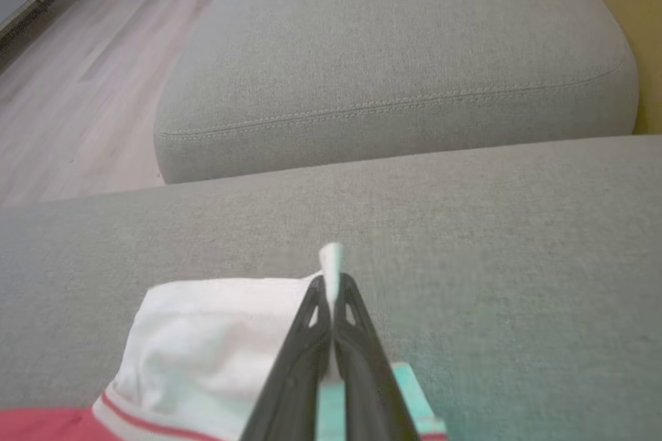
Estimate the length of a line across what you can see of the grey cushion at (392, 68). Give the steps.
Physical span ~ 50.8 cm
Endpoints: (163, 93), (626, 43)
Span in pixels = sqrt((626 - 163)**2 + (93 - 43)**2) = 466 px
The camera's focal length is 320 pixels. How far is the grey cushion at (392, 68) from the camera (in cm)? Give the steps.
Depth = focal length * physical span / span in pixels = 320 * 50.8 / 466 = 34.9 cm
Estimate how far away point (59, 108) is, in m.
1.261
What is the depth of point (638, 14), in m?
0.310
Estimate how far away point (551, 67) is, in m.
0.288
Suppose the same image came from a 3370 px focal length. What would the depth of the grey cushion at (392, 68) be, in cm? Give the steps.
Depth = focal length * physical span / span in pixels = 3370 * 50.8 / 466 = 367.4 cm
